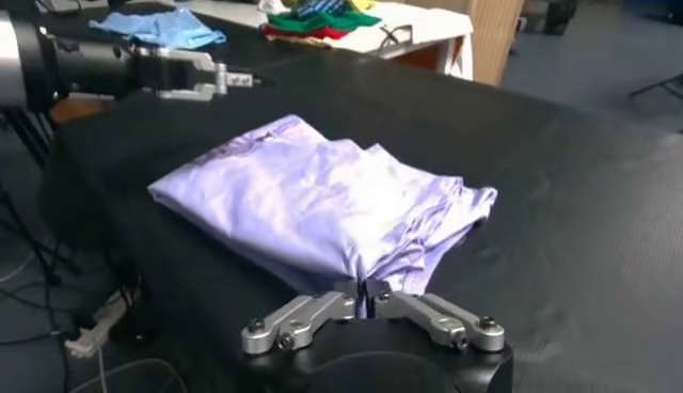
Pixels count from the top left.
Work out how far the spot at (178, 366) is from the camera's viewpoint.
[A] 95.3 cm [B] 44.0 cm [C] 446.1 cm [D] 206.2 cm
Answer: A
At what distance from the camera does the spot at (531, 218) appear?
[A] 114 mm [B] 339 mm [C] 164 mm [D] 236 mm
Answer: B
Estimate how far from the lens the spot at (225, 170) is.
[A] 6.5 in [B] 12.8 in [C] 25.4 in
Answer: B
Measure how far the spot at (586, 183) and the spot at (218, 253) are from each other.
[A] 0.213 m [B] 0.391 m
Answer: B
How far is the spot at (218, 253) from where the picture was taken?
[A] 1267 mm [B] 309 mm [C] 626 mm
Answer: B
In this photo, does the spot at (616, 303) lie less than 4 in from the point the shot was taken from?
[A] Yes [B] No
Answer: B
